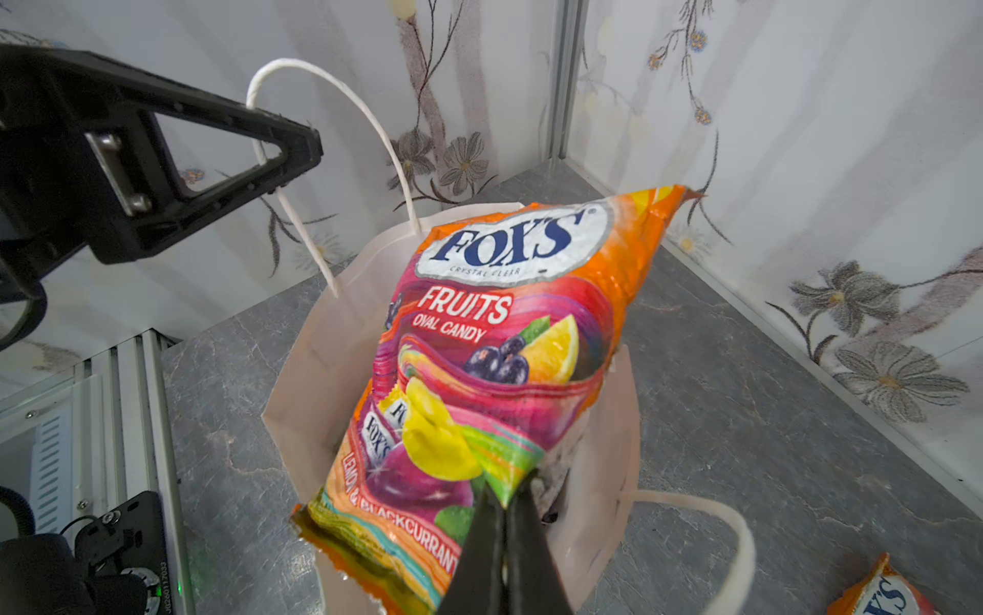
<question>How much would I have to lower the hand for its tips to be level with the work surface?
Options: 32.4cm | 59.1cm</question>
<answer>32.4cm</answer>
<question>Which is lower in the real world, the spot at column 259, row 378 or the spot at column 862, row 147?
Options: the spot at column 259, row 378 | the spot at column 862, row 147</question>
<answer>the spot at column 259, row 378</answer>
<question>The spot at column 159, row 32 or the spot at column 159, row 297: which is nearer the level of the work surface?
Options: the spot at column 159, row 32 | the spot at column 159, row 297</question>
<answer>the spot at column 159, row 297</answer>
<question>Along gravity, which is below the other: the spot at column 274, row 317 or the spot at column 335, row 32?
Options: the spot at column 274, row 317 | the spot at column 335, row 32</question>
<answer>the spot at column 274, row 317</answer>
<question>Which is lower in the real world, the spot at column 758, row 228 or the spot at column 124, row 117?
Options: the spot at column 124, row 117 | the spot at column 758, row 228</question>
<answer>the spot at column 758, row 228</answer>
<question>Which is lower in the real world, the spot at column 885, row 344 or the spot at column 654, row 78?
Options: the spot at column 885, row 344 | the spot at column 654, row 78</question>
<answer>the spot at column 885, row 344</answer>
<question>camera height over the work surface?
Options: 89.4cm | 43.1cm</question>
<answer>43.1cm</answer>
